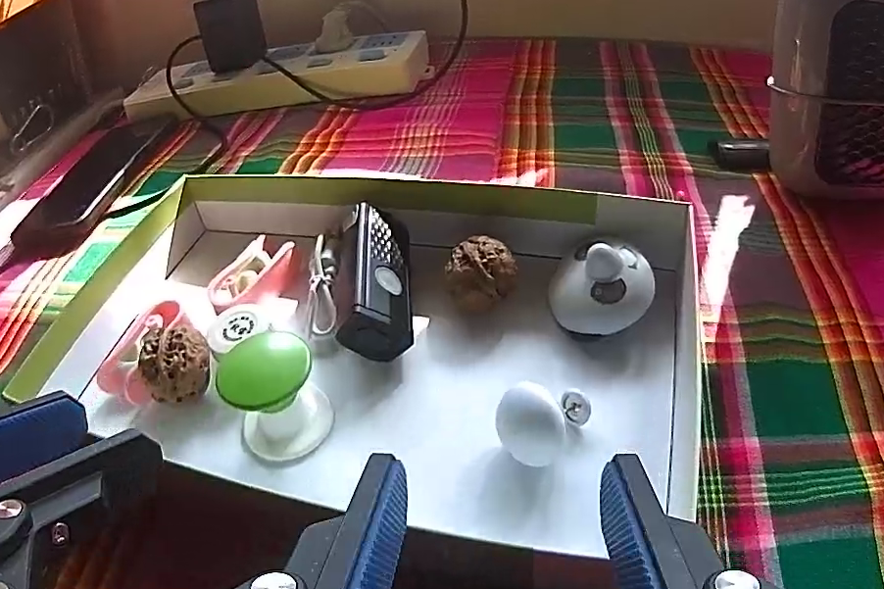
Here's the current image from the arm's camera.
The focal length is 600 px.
Question: Is the width of the white domed knob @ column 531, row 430 shorter than 1 cm?
[1] No
[2] Yes
Answer: 1

Question: Is the walnut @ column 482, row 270 narrow enough to fit in the gripper, which opens to 4 cm?
[1] Yes
[2] No
Answer: 1

Question: Judging by the image, which way, down or up, should the walnut go to reach the white domed knob?
[1] down
[2] up
Answer: 1

